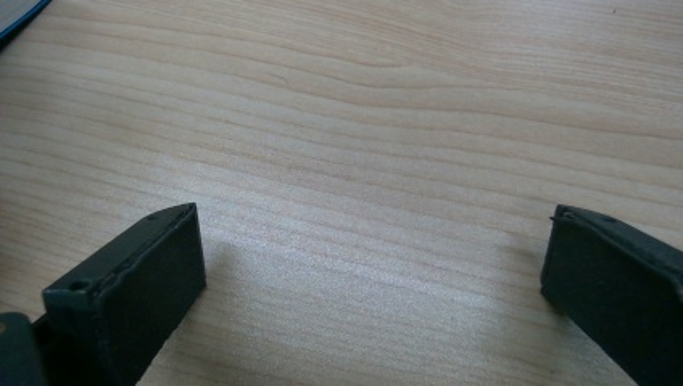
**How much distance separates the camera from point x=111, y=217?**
10.4 centimetres.

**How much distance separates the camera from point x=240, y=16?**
14.0 centimetres.

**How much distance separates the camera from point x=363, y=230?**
10.2 centimetres.

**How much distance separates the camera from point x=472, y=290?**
9.5 centimetres.

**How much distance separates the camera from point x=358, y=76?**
12.7 centimetres.

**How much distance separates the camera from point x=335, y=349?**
8.9 centimetres.

